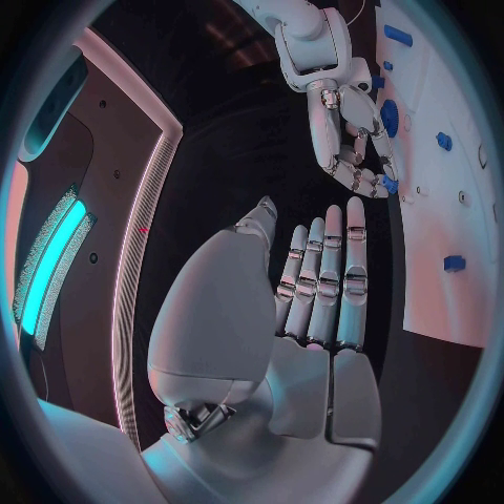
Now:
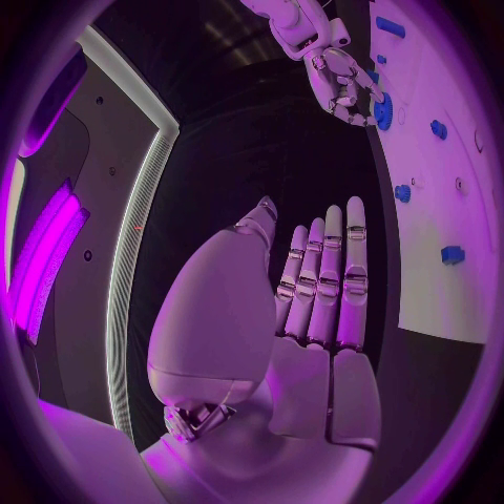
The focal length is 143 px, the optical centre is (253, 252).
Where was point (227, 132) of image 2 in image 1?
[231, 134]
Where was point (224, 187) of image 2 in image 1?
[229, 189]
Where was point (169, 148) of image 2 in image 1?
[173, 150]
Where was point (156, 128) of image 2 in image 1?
[160, 130]
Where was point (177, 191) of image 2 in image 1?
[183, 193]
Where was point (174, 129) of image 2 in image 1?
[178, 131]
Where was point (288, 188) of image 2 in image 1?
[293, 190]
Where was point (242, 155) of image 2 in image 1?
[246, 157]
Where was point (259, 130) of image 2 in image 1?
[264, 132]
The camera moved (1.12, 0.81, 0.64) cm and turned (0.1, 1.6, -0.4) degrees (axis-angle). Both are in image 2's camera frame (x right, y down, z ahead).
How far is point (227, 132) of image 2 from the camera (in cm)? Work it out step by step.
In image 1: (231, 134)
Lens distortion: too large to triangulate
Depth ≈ 98.3 cm
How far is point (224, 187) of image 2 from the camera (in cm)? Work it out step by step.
In image 1: (229, 189)
Lens distortion: too large to triangulate
Depth ≈ 84.0 cm
